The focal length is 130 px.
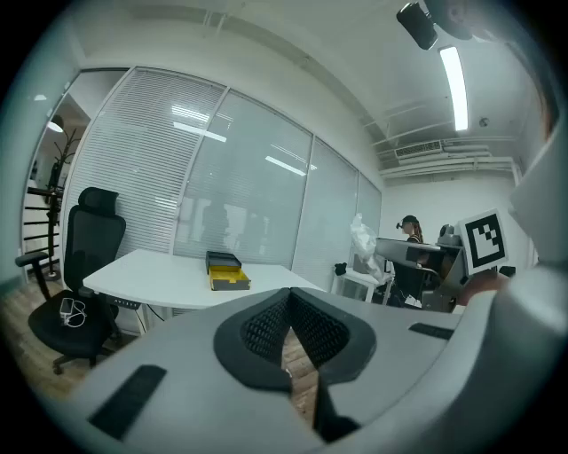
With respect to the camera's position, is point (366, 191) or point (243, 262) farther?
point (366, 191)

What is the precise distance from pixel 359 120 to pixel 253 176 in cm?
256.6

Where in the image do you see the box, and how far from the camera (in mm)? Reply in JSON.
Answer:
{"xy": [227, 270], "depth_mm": 752}

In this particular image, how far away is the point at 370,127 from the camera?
210.3 centimetres

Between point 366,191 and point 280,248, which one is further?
point 366,191

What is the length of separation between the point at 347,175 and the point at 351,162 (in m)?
0.25

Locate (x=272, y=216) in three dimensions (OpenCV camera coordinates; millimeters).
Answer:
(-118, -77, 1195)

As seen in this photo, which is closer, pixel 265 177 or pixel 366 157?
pixel 265 177

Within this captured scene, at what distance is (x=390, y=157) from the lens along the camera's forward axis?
2432 millimetres

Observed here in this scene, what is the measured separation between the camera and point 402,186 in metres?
2.36

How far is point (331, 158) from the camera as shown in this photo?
1.60 meters

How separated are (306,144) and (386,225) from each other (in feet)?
7.79

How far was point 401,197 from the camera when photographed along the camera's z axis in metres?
2.34

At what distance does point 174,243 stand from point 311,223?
49.66 inches

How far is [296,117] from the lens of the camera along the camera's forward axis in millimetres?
1264

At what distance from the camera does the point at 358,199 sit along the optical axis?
6.504ft

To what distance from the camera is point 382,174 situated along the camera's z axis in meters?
2.47

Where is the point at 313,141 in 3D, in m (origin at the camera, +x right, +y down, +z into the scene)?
(0.331, -0.977, 1.391)
